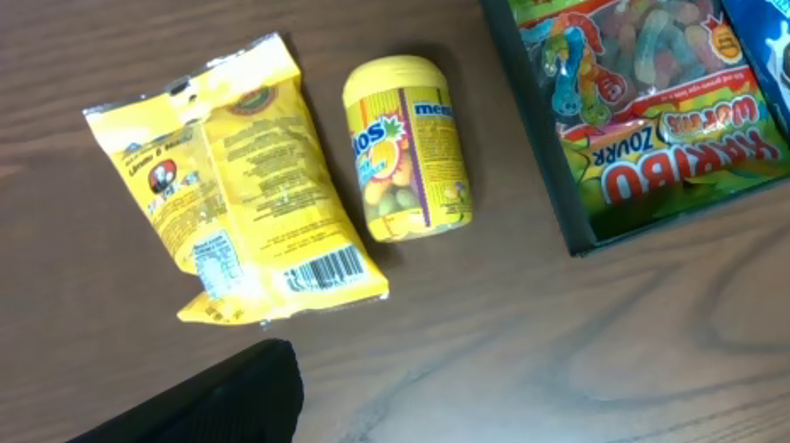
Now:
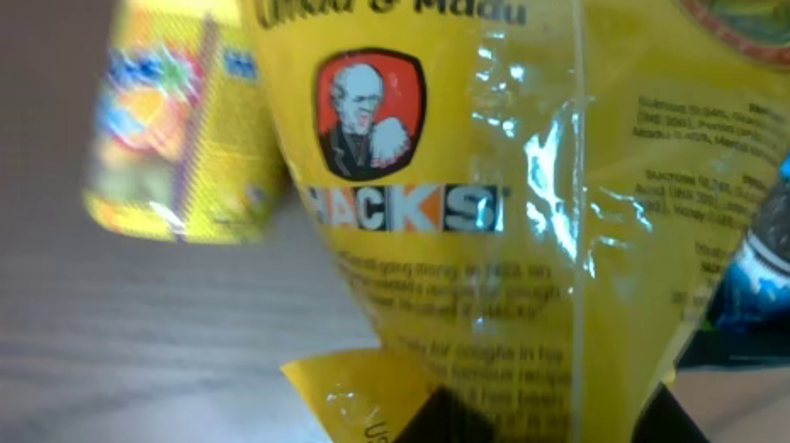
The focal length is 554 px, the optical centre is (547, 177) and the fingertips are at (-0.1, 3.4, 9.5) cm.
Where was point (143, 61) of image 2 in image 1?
[369, 127]
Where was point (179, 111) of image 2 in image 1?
[399, 145]
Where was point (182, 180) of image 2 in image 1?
[417, 187]
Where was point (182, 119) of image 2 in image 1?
[403, 150]
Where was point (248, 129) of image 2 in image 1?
[439, 145]
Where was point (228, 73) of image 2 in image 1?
[417, 114]
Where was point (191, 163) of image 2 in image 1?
[418, 175]
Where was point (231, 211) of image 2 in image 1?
[450, 198]
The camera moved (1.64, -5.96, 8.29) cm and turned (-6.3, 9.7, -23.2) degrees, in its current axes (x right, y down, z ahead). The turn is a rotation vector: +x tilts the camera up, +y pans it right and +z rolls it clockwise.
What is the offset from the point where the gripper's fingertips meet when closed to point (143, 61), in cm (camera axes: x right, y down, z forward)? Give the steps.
Same point in image 1: (369, 127)
Lens distortion: small
Without the rotation = (369, 127) rotated by (6.3, -9.7, 23.2) degrees = (307, -32)
Parallax in x = 307 - 143 = 164 px
Pixels from centre = 307 - 547 = -240 px
Depth = (focal length * move right - pixels from centre * move ahead) / parallax = (554 * 1.64 - (-240) * 8.29) / 164 = (908.56 - (-1989.6)) / 164 = 2898.16 / 164 = 17.7 cm
Right of the camera: about -13.1 cm
Down from the camera: about -3.7 cm
Offset = (right, down, depth) - fingertips = (-13.1, -3.7, 17.7) - (-0.1, 3.4, 9.5) = (-13.0, -7.1, 8.2) cm
Between the fingers? no
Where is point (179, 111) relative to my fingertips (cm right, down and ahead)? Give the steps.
Same point in image 1: (399, 145)
Lens distortion: small
Without the rotation = (399, 145) rotated by (6.3, -9.7, 23.2) degrees = (331, 1)
Parallax in x = 331 - 179 = 152 px
Pixels from centre = 331 - 547 = -216 px
Depth = (focal length * move right - pixels from centre * move ahead) / parallax = (554 * 1.64 - (-216) * 8.29) / 152 = (908.56 - (-1790.64)) / 152 = 2699.2 / 152 = 17.8 cm
Right of the camera: about -12.0 cm
Down from the camera: about -2.1 cm
Offset = (right, down, depth) - fingertips = (-12.0, -2.1, 17.8) - (-0.1, 3.4, 9.5) = (-11.9, -5.5, 8.3) cm
Between the fingers? no
